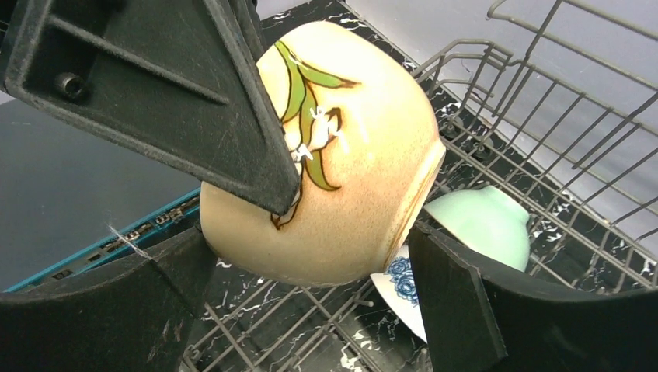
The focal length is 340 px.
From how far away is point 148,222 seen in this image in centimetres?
40.4

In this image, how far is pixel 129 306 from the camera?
0.267ft

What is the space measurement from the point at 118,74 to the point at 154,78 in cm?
1.2

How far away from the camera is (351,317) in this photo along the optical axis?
0.386 meters

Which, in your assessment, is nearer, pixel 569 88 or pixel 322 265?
pixel 322 265

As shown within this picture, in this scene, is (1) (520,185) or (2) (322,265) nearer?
(2) (322,265)

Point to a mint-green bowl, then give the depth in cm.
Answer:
[484, 224], 31.1 cm

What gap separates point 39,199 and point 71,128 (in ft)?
0.366

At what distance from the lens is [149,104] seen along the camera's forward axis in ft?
0.331

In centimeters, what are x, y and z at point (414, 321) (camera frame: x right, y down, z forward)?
(6.8, 10.8, 26.7)

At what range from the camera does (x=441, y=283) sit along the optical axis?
10.7 cm

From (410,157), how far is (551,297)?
5.8 centimetres

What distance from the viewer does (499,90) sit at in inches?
17.50

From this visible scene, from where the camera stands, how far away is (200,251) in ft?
0.416

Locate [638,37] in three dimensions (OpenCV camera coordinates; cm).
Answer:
(31.0, -14.9, 33.6)

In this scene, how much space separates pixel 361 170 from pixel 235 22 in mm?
57

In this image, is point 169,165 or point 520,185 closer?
point 169,165

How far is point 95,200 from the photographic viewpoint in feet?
1.333
